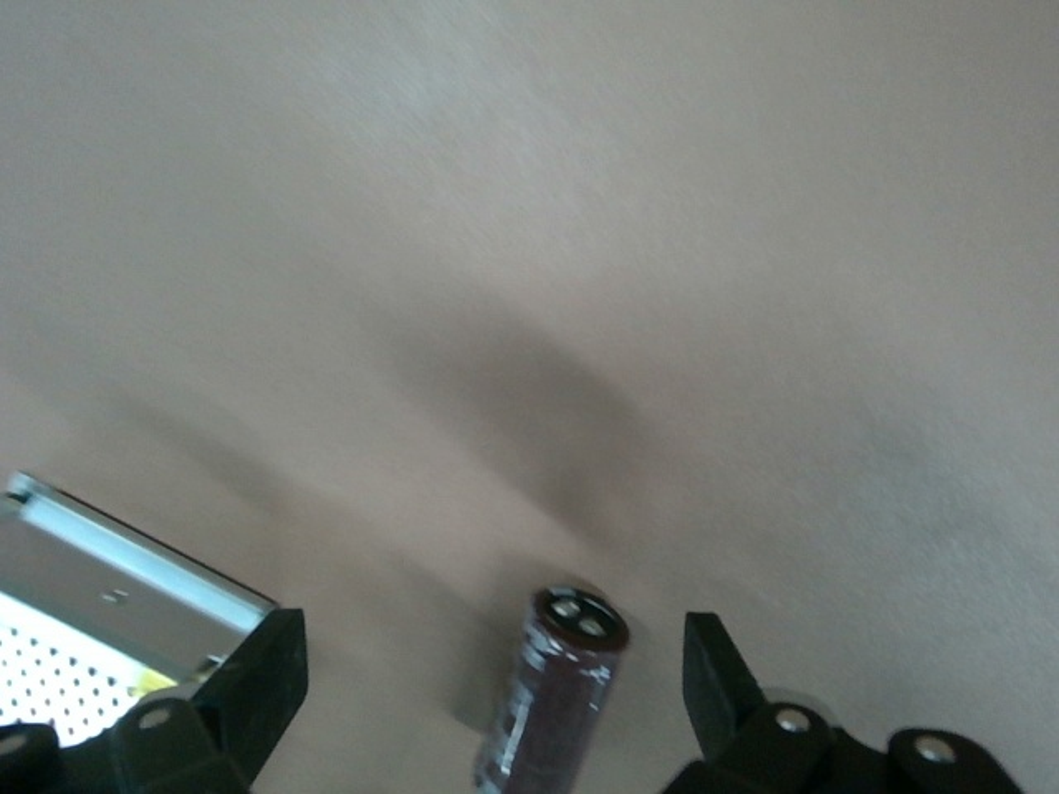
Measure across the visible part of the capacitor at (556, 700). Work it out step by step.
True size ~ 2.6 cm
Edge pixels: (511, 685), (600, 716)
Apparent size = sqrt((600 - 511)**2 + (716 - 685)**2) = 94 px
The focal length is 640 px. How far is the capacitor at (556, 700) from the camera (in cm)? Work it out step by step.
Depth = focal length * true size / apparent size = 640 * 2.6 / 94 = 17.7 cm
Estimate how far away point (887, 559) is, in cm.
18.0
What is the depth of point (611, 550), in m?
0.190
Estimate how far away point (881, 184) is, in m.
0.162
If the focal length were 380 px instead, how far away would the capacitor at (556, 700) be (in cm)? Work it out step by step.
Depth = focal length * true size / apparent size = 380 * 2.6 / 94 = 10.5 cm
